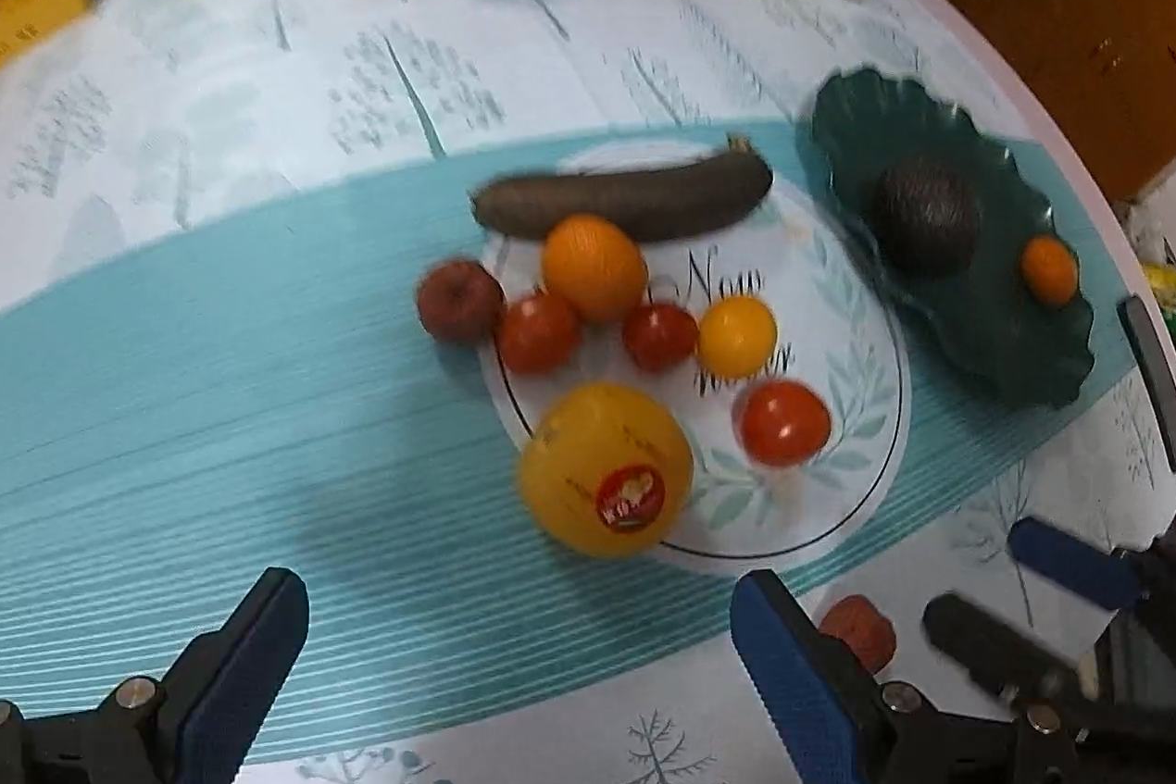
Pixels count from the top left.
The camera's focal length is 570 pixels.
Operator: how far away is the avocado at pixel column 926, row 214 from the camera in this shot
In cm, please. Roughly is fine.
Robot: 20 centimeters
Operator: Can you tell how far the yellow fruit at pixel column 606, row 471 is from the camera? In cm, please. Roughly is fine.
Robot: 15 centimeters
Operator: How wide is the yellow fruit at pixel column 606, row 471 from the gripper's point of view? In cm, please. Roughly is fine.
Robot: 5 centimeters
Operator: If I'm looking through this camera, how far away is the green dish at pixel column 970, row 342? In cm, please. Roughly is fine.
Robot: 22 centimeters
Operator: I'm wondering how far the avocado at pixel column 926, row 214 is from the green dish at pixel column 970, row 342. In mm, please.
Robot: 78 millimeters
